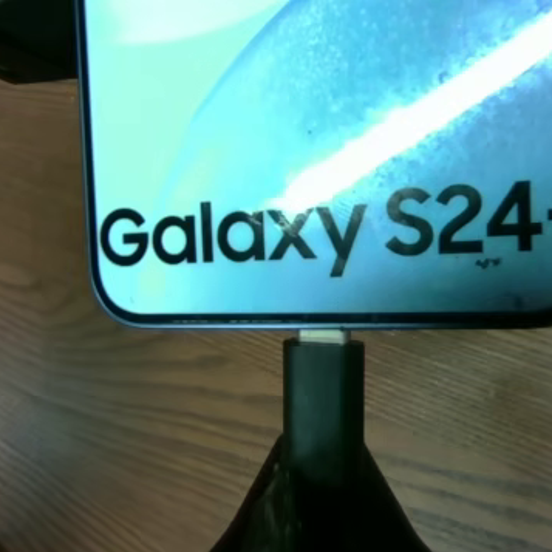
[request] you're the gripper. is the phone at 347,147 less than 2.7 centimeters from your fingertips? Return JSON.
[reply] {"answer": false}
